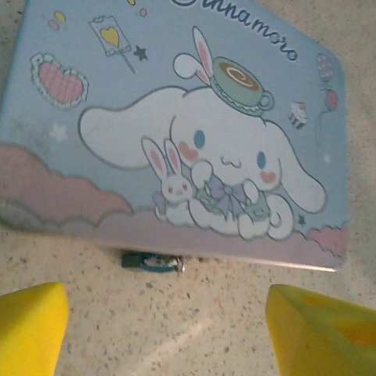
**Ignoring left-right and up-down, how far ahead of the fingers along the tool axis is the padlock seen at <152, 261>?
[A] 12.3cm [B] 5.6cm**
B

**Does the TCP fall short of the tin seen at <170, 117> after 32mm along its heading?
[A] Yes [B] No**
A

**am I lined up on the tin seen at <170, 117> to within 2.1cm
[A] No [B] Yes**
A

